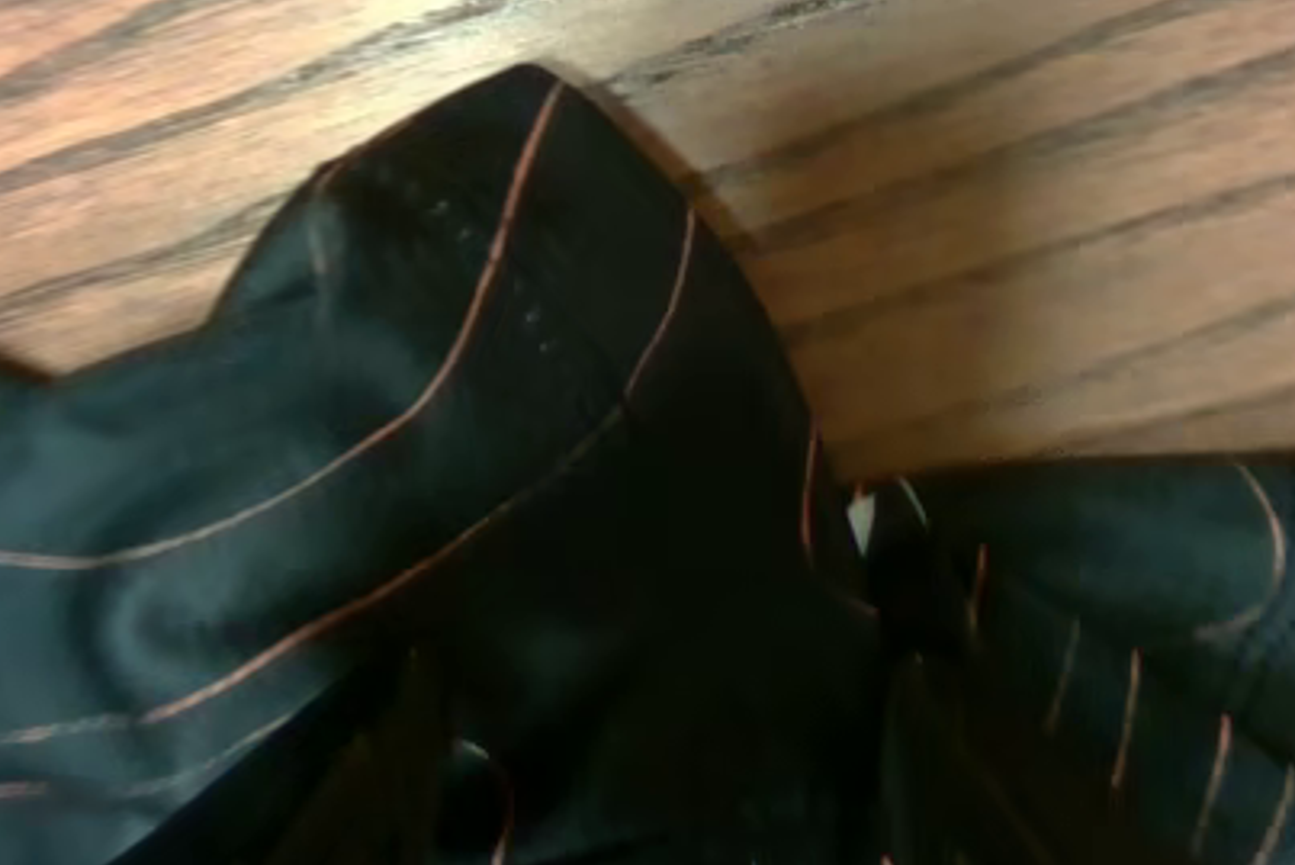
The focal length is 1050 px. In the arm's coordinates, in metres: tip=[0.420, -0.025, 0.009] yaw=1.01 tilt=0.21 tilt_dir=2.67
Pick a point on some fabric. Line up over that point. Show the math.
Fabric: at (371, 599)
Going straight down, the gripper lands at: (657, 704)
Gap right in the image ≈ -0.025 m
Gap up in the image ≈ 0.010 m
Image right, in the arm's axes = (cos(yaw), sin(yaw)) = (cos(1.01), sin(1.01)) = (0.532, 0.847)
Image up, in the arm's axes = (-sin(yaw), cos(yaw)) = (-0.847, 0.532)
Move = gap right × image right + gap up × image up = -0.025 × (0.532, 0.847) + 0.010 × (-0.847, 0.532) = (-0.022, -0.016) m
New position = tip + move = (0.420, -0.025) + (-0.022, -0.016) = (0.398, -0.041) m
Length of the move = √((-0.022)² + (-0.016)²) = 0.027 m
Already lined up (within 0.02 m)? 0.027 ≥ 0.02, so no
